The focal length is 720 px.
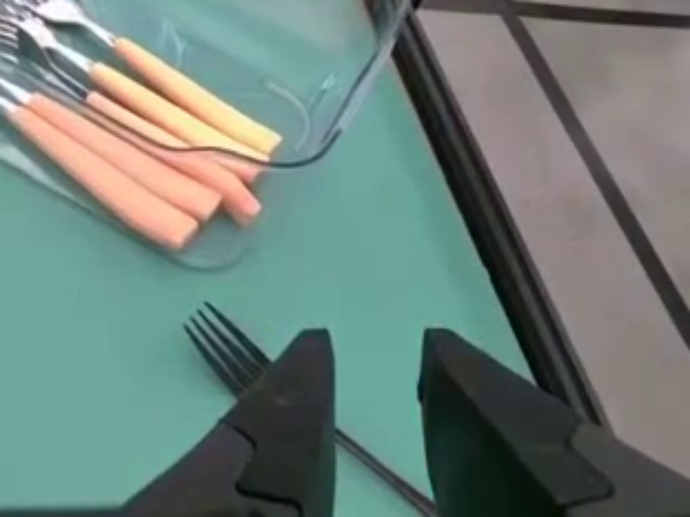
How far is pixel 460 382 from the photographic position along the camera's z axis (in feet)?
0.286

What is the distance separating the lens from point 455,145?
1.502 feet

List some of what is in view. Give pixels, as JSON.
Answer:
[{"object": "dark fork", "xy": [258, 380]}]

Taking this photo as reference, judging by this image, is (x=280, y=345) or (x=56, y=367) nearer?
(x=56, y=367)

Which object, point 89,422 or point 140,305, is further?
point 140,305

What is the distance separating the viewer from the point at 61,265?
0.332 m

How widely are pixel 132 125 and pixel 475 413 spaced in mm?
324

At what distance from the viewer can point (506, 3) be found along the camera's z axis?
2209 millimetres

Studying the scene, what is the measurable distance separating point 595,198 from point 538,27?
2.098 ft

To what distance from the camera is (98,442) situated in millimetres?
299

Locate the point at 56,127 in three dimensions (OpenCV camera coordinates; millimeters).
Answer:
(-146, -66, 354)

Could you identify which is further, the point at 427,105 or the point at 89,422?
the point at 427,105

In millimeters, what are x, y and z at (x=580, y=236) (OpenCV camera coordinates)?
(566, -54, 1775)

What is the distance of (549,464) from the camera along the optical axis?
0.067 meters

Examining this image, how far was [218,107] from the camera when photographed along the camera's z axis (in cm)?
39.5

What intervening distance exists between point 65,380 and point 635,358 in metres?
1.539

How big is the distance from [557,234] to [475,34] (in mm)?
667

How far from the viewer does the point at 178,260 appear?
1.167ft
